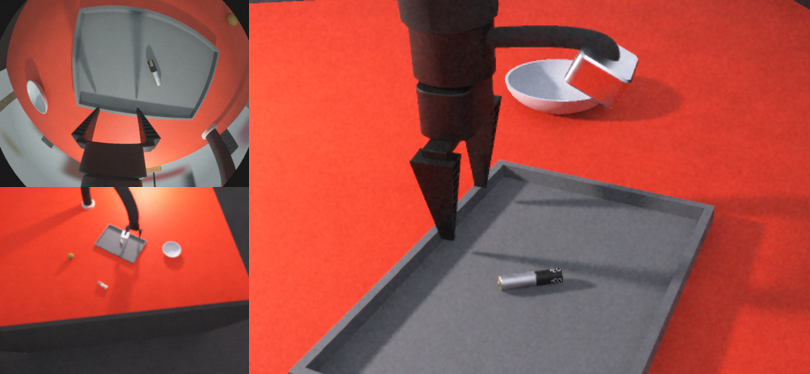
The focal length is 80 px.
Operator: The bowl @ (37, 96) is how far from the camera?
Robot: 17.5 cm
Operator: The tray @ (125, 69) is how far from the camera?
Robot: 13.4 cm
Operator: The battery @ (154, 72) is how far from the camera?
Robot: 12.2 cm
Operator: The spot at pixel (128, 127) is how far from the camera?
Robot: 19.9 cm
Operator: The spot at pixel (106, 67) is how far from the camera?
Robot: 13.3 cm
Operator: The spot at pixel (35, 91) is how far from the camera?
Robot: 16.7 cm
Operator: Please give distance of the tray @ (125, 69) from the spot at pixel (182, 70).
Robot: 10.4 cm
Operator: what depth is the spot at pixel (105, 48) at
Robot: 11.8 cm
